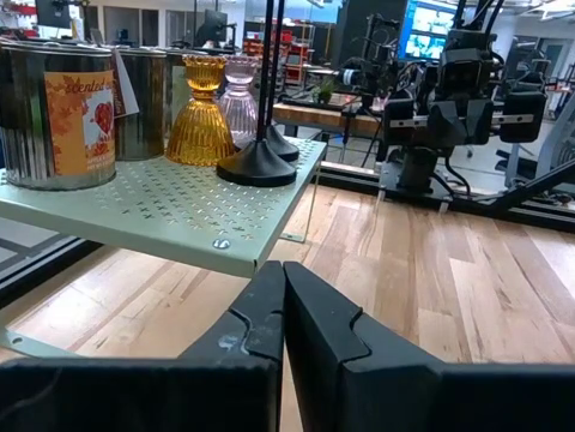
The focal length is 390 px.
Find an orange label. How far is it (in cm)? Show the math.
Pixel: (78, 90)
Opposite edges: (78, 73), (81, 173)
Size in the image = sqrt((81 - 78)^2 + (173 - 73)^2) = 100 px
True size: about 6.5 cm
Distance = focal length * true size / size in the image = 390 * 6.5 / 100 = 25.4 cm
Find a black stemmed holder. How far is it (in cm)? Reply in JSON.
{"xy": [256, 167], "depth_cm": 30.7}
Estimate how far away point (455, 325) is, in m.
0.39
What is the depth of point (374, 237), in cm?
55.0
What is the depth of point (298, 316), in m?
0.08
